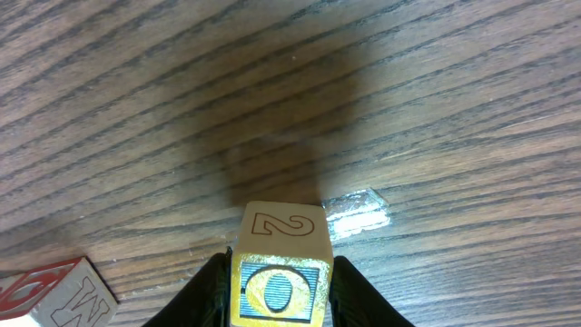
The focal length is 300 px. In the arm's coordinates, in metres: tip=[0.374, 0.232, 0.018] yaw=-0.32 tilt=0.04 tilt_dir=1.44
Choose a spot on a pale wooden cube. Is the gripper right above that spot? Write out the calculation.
Pale wooden cube: pixel (283, 251)
Spot straight below the gripper: (287, 270)
Offset right in the picture: about -0.002 m
Offset up in the picture: about 0.011 m
Picture right, in the arm's axes = (cos(yaw), sin(yaw)) = (cos(-0.32), sin(-0.32)) = (0.949, -0.315)
Picture up, in the arm's axes = (-sin(yaw), cos(yaw)) = (0.315, 0.949)
Move = offset right * picture right + offset up * picture up = -0.002 * (0.949, -0.315) + 0.011 * (0.315, 0.949) = (0.002, 0.011) m
New position = tip + move = (0.374, 0.232) + (0.002, 0.011) = (0.376, 0.243) m
Length of the move = sqrt(0.002^2 + 0.011^2) = 0.011 m
Lined up (within 0.02 m)? 0.011 < 0.02, so yes
